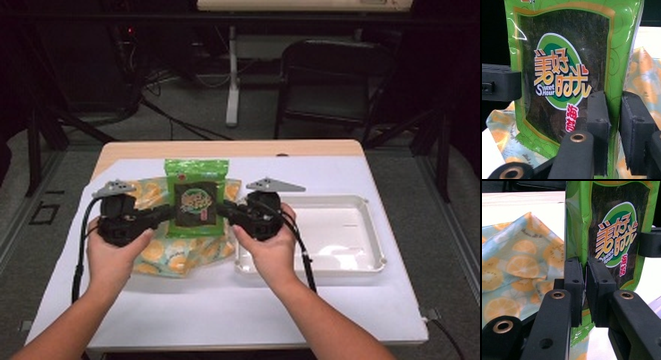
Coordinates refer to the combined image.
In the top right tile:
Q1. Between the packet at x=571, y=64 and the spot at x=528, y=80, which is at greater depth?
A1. the spot at x=528, y=80

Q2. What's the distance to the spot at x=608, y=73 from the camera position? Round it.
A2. about 10 cm

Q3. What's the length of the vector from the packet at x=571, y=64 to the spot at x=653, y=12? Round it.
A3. about 166 cm

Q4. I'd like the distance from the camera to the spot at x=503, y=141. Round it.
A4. about 31 cm

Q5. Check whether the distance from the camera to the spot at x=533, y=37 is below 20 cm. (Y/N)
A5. Y

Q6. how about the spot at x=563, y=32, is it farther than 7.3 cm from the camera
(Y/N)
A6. Y

